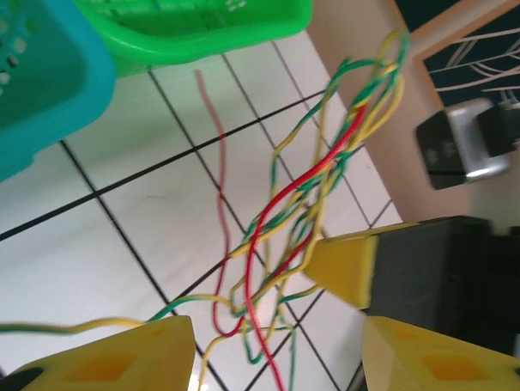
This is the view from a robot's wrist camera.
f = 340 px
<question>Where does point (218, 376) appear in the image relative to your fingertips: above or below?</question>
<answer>In the image, point (218, 376) is below the fingertips.</answer>
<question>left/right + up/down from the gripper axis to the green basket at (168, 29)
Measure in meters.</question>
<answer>Shift 0.104 meters to the left and 0.082 meters up.</answer>
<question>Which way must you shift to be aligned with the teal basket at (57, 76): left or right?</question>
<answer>Looks like left.</answer>
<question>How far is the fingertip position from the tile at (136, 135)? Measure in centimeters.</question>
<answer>I'd put it at 23.7 centimeters.</answer>
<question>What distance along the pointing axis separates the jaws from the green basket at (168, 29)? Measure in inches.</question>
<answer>11.7 inches.</answer>
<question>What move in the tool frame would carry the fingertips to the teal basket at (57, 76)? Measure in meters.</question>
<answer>The fingertips will meet the teal basket at (57, 76) after a gripper-frame move of 0.108 meters to the left, 0.057 meters up and 0.108 meters forward.</answer>
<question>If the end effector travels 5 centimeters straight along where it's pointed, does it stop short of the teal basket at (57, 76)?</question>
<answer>Yes.</answer>
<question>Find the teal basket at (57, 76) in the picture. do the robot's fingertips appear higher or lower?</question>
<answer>The robot's fingertips are lower in the picture.</answer>
